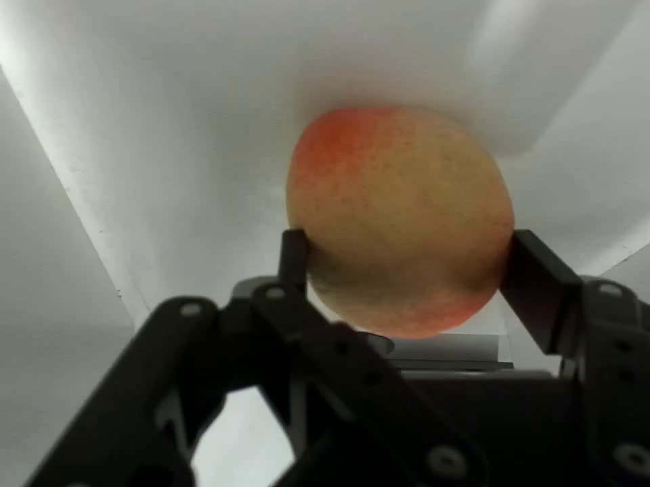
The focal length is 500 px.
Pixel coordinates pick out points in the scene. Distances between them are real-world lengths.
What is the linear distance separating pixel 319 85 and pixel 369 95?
1.7 centimetres

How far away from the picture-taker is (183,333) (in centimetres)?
10.1

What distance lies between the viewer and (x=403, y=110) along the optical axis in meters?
0.16

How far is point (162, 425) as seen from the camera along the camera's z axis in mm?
81

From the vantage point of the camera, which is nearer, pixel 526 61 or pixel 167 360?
pixel 167 360

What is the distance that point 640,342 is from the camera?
95 millimetres

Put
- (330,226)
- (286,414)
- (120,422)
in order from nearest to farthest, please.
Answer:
(120,422) < (286,414) < (330,226)

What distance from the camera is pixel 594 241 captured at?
0.22 m

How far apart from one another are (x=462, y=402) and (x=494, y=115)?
11.1 centimetres

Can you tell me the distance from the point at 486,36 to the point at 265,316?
0.324 feet

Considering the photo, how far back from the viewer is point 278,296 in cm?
11.9

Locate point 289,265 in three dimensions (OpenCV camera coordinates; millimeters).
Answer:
(-10, 6, 139)

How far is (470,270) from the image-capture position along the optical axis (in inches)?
5.98

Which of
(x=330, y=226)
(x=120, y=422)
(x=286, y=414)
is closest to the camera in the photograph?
(x=120, y=422)

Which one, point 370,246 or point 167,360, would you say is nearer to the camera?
point 167,360

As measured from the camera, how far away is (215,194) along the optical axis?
20.0cm

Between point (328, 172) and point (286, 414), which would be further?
point (328, 172)

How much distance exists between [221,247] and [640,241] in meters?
0.19

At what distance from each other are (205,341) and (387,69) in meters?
0.10

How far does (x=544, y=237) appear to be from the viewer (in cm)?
22.1

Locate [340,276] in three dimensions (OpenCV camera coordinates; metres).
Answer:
(0.005, 0.010, 0.158)

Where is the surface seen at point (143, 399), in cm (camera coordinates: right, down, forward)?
(-3.1, 2.6, 8.3)
